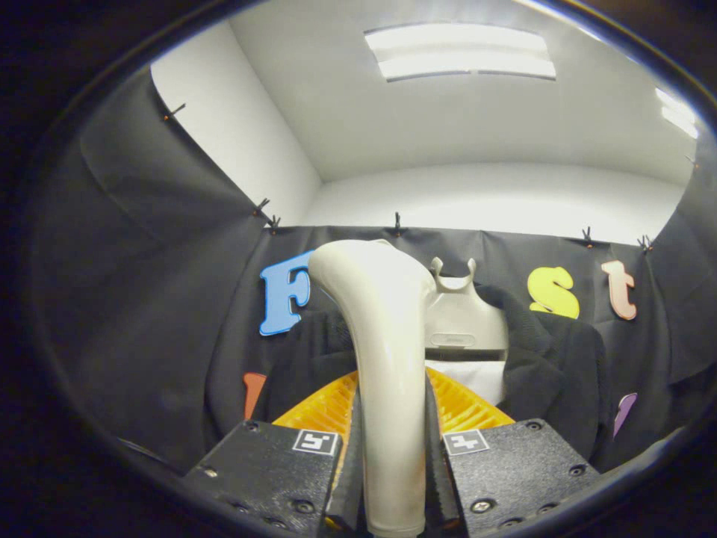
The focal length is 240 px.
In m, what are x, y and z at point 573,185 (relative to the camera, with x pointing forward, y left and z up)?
(0.983, -1.288, 0.629)

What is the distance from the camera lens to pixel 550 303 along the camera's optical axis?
58.0 cm

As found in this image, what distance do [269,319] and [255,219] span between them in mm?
597

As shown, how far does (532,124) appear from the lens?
3.589 ft

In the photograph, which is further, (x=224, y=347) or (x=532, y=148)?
(x=532, y=148)

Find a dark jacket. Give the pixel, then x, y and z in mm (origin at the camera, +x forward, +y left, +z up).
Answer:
(556, 358), at (171, -196, -104)

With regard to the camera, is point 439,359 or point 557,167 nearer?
point 439,359

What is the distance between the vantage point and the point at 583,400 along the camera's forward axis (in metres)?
0.127

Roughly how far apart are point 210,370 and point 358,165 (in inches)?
78.32

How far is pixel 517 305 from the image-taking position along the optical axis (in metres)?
0.234

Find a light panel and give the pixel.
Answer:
(462, 53)

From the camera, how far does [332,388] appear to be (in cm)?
11.2

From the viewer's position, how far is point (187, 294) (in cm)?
69.1

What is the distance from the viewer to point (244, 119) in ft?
4.135

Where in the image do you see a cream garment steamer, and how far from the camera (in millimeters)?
[385,350], 109 millimeters

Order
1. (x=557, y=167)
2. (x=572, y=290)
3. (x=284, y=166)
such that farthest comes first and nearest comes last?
1. (x=284, y=166)
2. (x=557, y=167)
3. (x=572, y=290)

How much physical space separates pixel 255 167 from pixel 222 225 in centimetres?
84.4

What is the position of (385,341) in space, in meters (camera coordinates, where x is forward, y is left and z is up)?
(0.111, -0.012, -0.040)

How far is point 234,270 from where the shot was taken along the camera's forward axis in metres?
0.926

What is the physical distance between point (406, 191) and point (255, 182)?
3.486 feet
